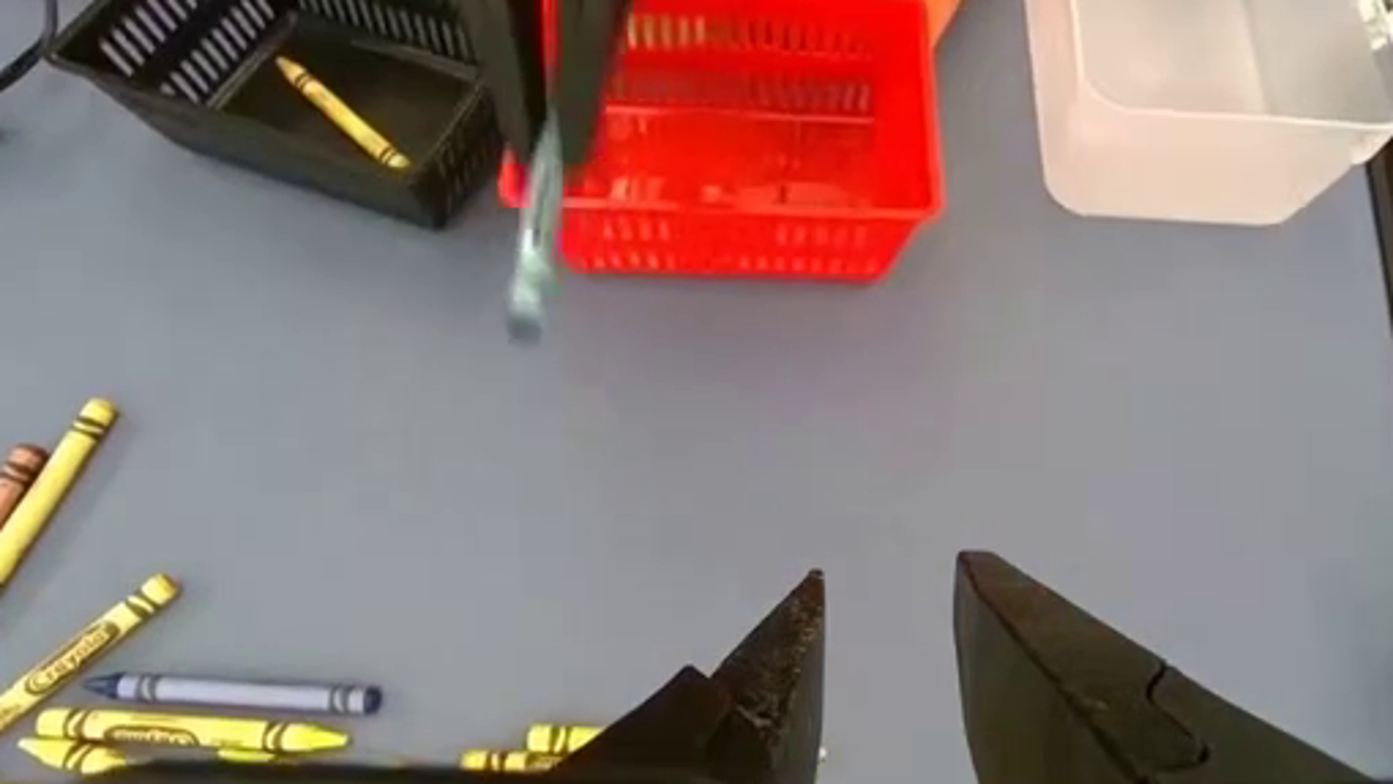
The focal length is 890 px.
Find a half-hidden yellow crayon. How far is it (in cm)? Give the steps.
Pixel: (91, 725)
Endpoints: (36, 720), (347, 742)
Span in pixels = √((347 − 36)² + (742 − 720)²) = 312 px
Real span ≈ 9.4 cm
Depth = focal length × real span ÷ span in pixels = 890 × 9.4 ÷ 312 = 26.8 cm
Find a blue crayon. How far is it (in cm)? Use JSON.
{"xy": [146, 687], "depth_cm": 27.5}
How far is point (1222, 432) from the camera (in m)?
0.336
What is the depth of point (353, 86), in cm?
38.6
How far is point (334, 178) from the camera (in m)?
0.338
